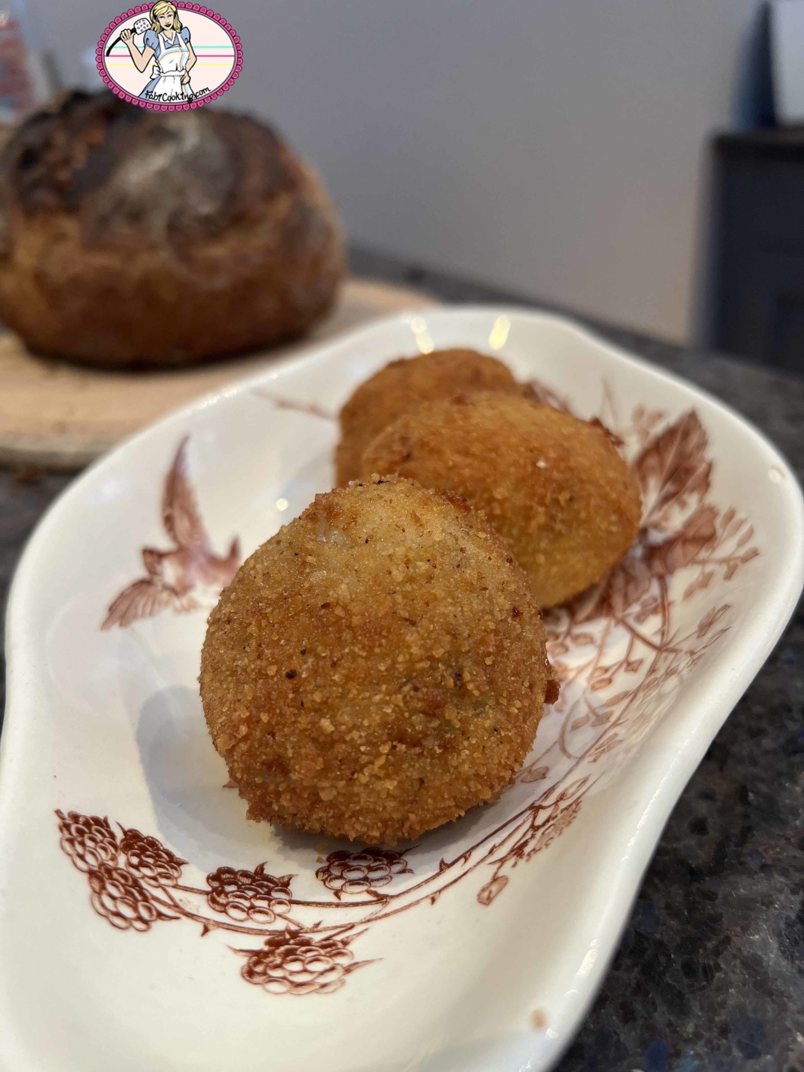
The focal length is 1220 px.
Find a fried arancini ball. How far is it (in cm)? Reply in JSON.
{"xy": [376, 667], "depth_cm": 19.5}
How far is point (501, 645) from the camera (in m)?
0.199
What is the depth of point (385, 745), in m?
0.194
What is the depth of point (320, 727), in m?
0.194
